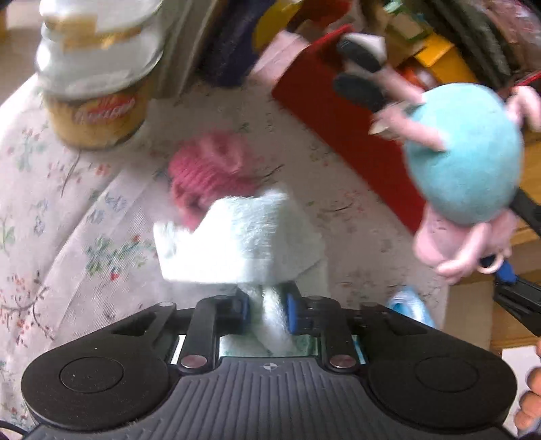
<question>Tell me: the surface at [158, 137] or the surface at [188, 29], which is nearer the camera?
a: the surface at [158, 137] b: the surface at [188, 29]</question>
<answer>b</answer>
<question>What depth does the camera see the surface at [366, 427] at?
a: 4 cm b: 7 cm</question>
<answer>a</answer>
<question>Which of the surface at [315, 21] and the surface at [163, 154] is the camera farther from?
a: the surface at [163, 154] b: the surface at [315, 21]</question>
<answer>b</answer>
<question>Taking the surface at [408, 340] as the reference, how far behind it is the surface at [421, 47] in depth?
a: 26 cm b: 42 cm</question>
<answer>b</answer>
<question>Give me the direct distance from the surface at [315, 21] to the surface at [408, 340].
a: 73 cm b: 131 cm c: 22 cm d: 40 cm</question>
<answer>a</answer>
